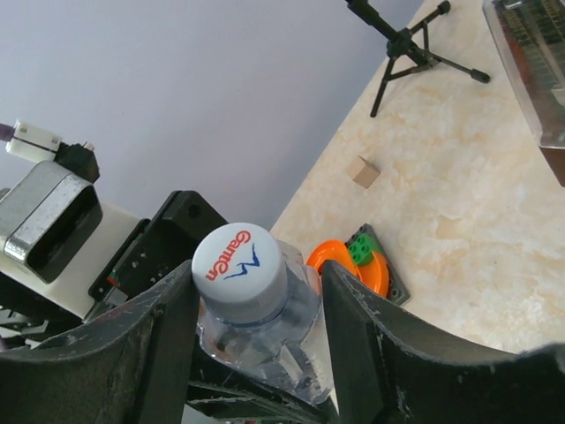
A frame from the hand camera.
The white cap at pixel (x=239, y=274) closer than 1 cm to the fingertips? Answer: no
